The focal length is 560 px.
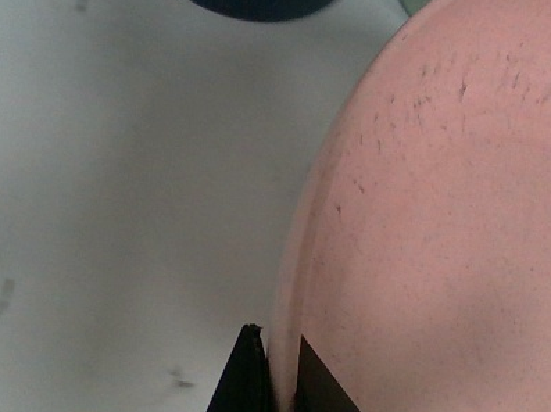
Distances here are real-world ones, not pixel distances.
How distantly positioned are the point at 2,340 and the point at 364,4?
0.282 m

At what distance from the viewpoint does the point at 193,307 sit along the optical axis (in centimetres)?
25.8

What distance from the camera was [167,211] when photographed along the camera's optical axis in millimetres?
265

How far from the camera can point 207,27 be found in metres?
0.303

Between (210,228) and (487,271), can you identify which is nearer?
(487,271)

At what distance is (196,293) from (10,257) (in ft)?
0.281

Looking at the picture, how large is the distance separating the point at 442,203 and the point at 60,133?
0.180m

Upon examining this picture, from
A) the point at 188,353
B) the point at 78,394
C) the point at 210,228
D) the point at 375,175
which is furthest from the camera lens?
the point at 210,228

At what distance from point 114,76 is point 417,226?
18.6 centimetres

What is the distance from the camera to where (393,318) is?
0.446ft

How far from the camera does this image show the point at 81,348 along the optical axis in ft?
0.761

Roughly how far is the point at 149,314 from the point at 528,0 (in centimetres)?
18.7

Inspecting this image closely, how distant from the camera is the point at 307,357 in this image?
88 millimetres

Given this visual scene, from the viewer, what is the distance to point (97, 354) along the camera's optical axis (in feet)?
0.769

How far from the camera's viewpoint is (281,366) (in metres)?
0.085

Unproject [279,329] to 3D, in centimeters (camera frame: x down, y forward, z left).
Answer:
(2.0, 8.9, 0.0)

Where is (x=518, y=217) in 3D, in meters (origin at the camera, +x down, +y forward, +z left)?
(0.003, 0.171, -0.070)

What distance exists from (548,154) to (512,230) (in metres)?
0.034

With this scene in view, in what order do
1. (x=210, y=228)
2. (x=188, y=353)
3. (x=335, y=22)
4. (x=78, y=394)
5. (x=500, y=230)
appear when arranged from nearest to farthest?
(x=500, y=230) < (x=78, y=394) < (x=188, y=353) < (x=210, y=228) < (x=335, y=22)

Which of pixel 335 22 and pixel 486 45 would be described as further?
pixel 335 22

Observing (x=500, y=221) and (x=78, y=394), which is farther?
(x=78, y=394)

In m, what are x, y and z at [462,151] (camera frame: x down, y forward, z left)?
(-0.015, 0.162, -0.052)

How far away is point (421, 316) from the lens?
5.55 inches
